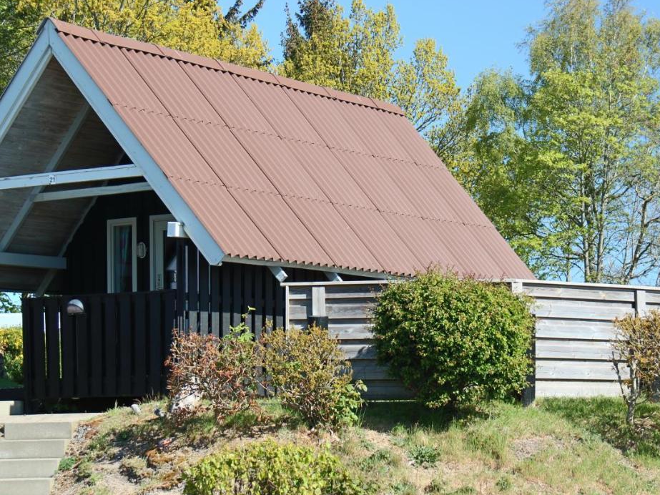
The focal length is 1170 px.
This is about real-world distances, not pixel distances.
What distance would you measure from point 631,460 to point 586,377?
2434mm

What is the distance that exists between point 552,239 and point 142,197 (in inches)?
1013

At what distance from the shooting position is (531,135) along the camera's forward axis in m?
44.7

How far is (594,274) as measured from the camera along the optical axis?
4413 cm

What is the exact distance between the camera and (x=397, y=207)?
19771 millimetres

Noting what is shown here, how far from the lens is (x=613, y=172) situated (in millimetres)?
43069

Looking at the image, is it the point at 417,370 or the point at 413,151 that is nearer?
the point at 417,370

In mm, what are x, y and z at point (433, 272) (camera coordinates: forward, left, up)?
(14958, -1330, -316)

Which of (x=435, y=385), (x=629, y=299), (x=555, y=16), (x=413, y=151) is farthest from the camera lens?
(x=555, y=16)

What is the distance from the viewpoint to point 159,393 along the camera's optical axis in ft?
52.8

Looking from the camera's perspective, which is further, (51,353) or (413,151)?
(413,151)

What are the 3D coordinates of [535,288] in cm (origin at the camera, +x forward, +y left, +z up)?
(1602, -283, -56)

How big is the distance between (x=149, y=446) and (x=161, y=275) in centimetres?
527

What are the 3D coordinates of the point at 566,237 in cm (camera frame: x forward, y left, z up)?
(4346, -883, 36)

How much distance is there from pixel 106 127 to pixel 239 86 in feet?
11.4

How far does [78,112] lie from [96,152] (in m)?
1.36

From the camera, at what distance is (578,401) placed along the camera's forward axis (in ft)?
52.2

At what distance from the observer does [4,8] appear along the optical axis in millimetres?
42538

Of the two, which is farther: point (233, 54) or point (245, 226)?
point (233, 54)

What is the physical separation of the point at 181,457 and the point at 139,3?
2994cm

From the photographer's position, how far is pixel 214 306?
53.7ft

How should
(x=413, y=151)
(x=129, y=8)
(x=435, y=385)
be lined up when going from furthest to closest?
(x=129, y=8), (x=413, y=151), (x=435, y=385)

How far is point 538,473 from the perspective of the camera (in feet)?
43.4
